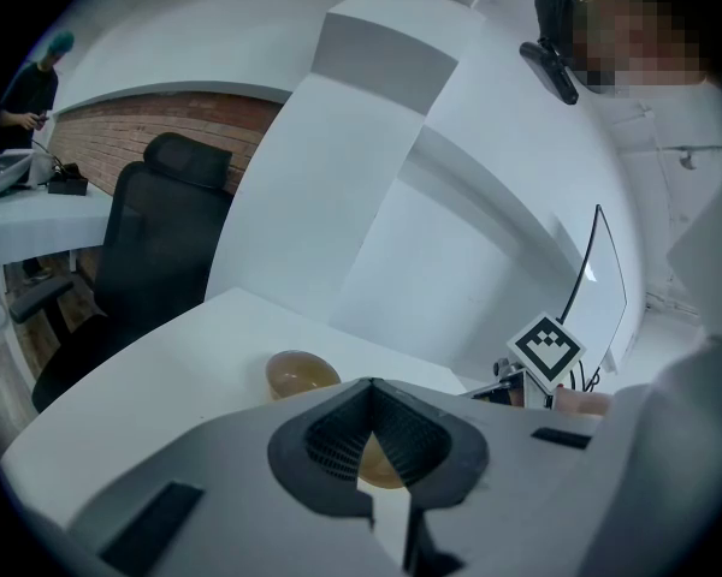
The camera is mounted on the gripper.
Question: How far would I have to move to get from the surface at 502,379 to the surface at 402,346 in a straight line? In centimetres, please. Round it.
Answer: 66 centimetres.

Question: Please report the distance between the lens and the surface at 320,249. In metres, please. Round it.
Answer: 0.49 metres.

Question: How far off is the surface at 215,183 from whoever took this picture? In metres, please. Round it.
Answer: 0.49 metres.

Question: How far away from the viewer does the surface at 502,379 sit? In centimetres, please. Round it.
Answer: 13 centimetres.

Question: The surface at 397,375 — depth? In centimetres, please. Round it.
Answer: 44 centimetres.

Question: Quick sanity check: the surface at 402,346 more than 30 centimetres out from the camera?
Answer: Yes.

